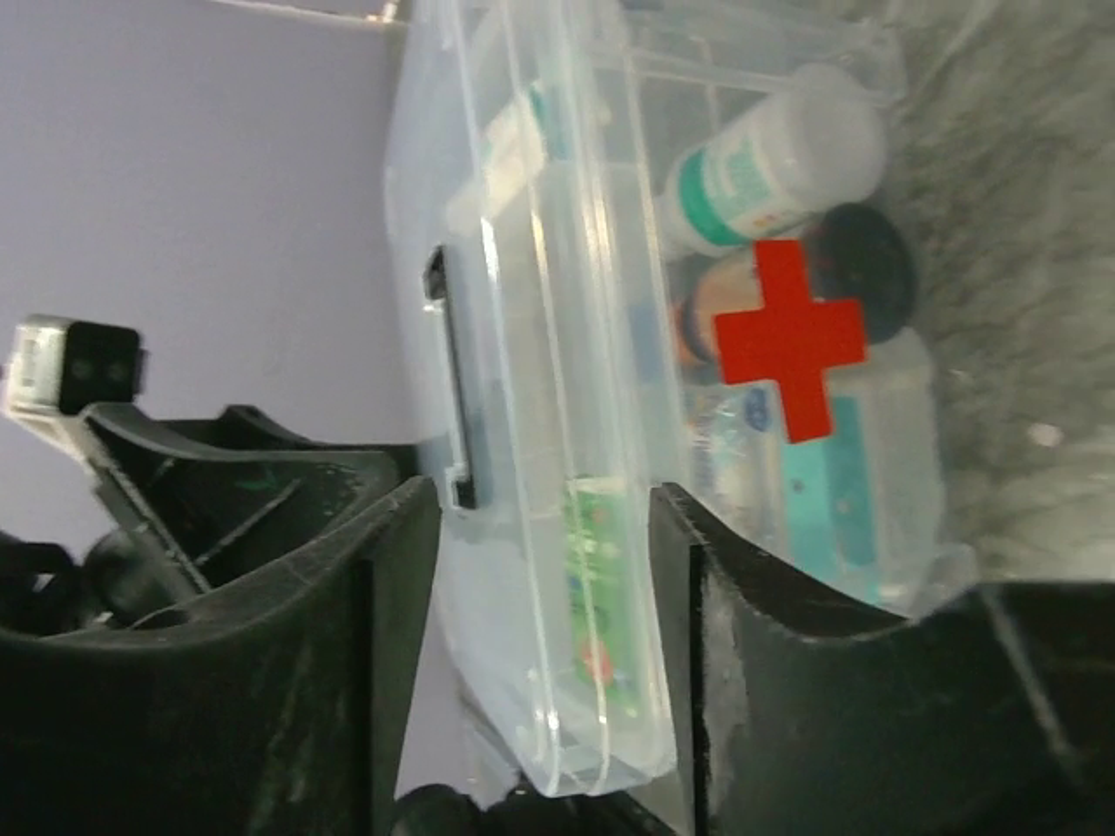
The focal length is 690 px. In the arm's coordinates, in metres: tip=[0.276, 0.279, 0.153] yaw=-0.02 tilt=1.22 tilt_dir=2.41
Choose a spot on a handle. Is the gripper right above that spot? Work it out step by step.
Handle: pixel (466, 471)
Where the gripper would land: (974, 424)
Offset right in the image ≈ -0.095 m
Offset up in the image ≈ -0.024 m
Image right, in the arm's axes = (cos(yaw), sin(yaw)) = (cos(-0.02), sin(-0.02)) = (1.000, -0.020)
Image up, in the arm's axes = (-sin(yaw), cos(yaw)) = (0.020, 1.000)
Move = offset right × image right + offset up × image up = -0.095 × (1.000, -0.020) + (-0.024) × (0.020, 1.000) = (-0.095, -0.022) m
New position = tip + move = (0.276, 0.279) + (-0.095, -0.022) = (0.181, 0.257) m
Length of the move = √((-0.095)² + (-0.022)²) = 0.098 m
Lined up (within 0.02 m)? 0.098 ≥ 0.02, so no
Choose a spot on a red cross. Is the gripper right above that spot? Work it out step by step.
Red cross: pixel (795, 338)
Where the gripper would land: (974, 424)
Offset right in the image ≈ -0.015 m
Offset up in the image ≈ 0.028 m
Image right, in the arm's axes = (cos(yaw), sin(yaw)) = (cos(-0.02), sin(-0.02)) = (1.000, -0.020)
Image up, in the arm's axes = (-sin(yaw), cos(yaw)) = (0.020, 1.000)
Move = offset right × image right + offset up × image up = -0.015 × (1.000, -0.020) + 0.028 × (0.020, 1.000) = (-0.014, 0.028) m
New position = tip + move = (0.276, 0.279) + (-0.014, 0.028) = (0.262, 0.307) m
Length of the move = √((-0.014)² + 0.028²) = 0.031 m
Lined up (within 0.02 m)? 0.031 ≥ 0.02, so no
